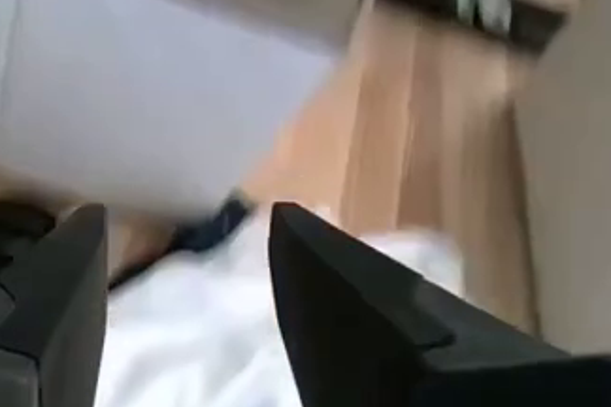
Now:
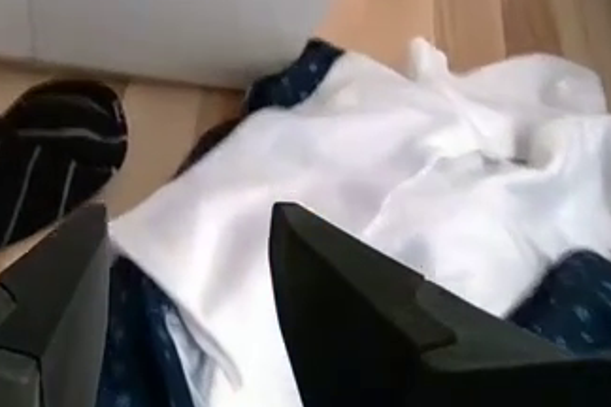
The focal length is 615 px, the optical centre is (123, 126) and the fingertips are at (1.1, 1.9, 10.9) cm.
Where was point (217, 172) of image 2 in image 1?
[129, 306]
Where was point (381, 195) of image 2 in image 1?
[253, 352]
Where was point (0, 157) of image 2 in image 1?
out of view
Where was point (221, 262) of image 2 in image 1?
[123, 384]
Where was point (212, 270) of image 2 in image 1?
[116, 387]
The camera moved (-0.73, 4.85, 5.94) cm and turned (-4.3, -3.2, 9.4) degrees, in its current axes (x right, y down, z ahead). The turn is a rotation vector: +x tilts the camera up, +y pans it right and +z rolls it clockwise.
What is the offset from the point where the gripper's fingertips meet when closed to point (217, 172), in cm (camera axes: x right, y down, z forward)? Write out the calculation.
In image 1: (129, 306)
Lens distortion: small
Corrected for the turn = (129, 306) rotated by (4.3, 3.2, -9.4) degrees = (188, 251)
Parallax in y = 251 - 172 = 79 px
Pixels from centre = 251 - 126 = 125 px
Depth = (focal length · move down - pixels from centre · move ahead) / parallax = (615 · 4.85 - 125 · 5.94) / 79 = (2982.75 - 742.5) / 79 = 2240.25 / 79 = 28.4 cm
Right of the camera = (x - centre x) · depth / focal length = (217 - 123) · 28.4 / 615 = 4.3 cm
Down from the camera = (y - centre y) · depth / focal length = (172 - 126) · 28.4 / 615 = 2.1 cm
From the fingertips = (right, down, depth) - fingertips = (4.3, 2.1, 28.4) - (1.1, 1.9, 10.9) = (3.2, 0.2, 17.5) cm
If I closed now, would that point be between the fingertips? no
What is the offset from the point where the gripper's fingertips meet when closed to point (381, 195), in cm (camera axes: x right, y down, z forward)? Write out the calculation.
In image 1: (253, 352)
Lens distortion: small
Corrected for the turn = (253, 352) rotated by (4.3, 3.2, -9.4) degrees = (317, 277)
Parallax in y = 277 - 195 = 82 px
Pixels from centre = 277 - 126 = 151 px
Depth = (focal length · move down - pixels from centre · move ahead) / parallax = (615 · 4.85 - 151 · 5.94) / 82 = (2982.75 - 896.94) / 82 = 2085.81 / 82 = 25.4 cm
Right of the camera = (x - centre x) · depth / focal length = (381 - 123) · 25.4 / 615 = 10.7 cm
Down from the camera = (y - centre y) · depth / focal length = (195 - 126) · 25.4 / 615 = 2.8 cm
From the fingertips = (right, down, depth) - fingertips = (10.7, 2.8, 25.4) - (1.1, 1.9, 10.9) = (9.6, 0.9, 14.5) cm
If I closed now, would that point be between the fingertips? no
